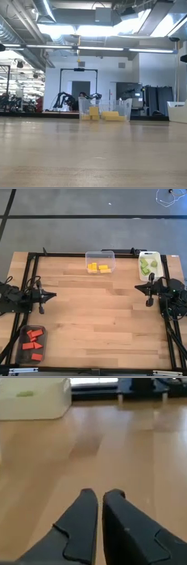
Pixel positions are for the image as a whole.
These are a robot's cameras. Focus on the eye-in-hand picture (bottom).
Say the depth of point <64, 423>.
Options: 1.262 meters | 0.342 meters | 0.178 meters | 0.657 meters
0.657 meters
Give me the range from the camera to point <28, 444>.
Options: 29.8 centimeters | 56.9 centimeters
56.9 centimeters
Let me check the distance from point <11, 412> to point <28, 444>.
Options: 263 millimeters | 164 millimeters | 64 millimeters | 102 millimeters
164 millimeters
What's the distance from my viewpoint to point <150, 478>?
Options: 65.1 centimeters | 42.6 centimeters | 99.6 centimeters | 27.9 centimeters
42.6 centimeters
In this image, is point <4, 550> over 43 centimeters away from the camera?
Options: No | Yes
No
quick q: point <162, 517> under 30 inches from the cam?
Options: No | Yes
Yes
